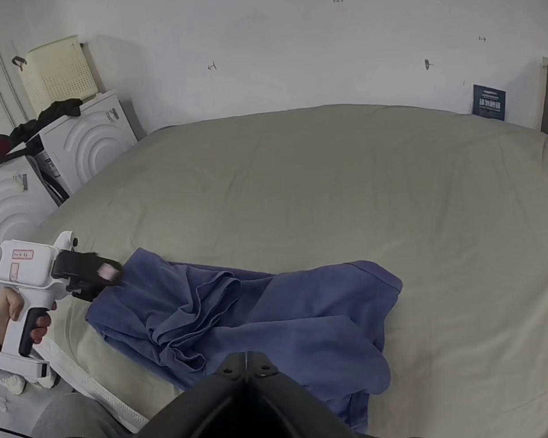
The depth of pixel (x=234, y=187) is 22 in.
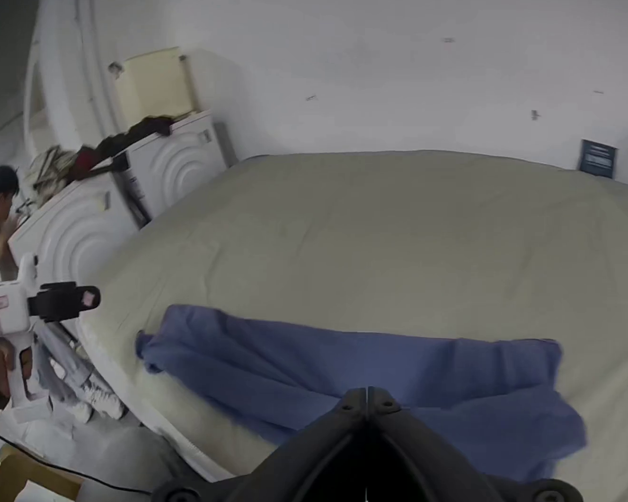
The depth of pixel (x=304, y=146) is 54 in.
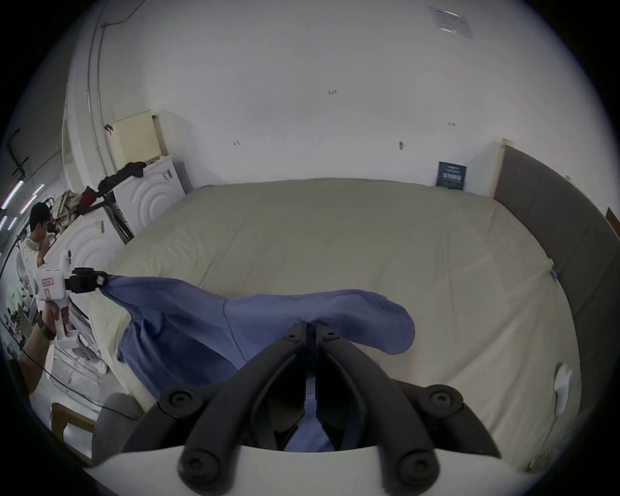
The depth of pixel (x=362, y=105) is 27 in.
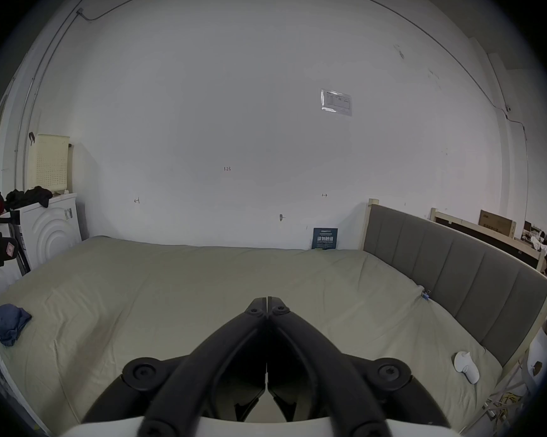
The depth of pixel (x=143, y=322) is 15 in.
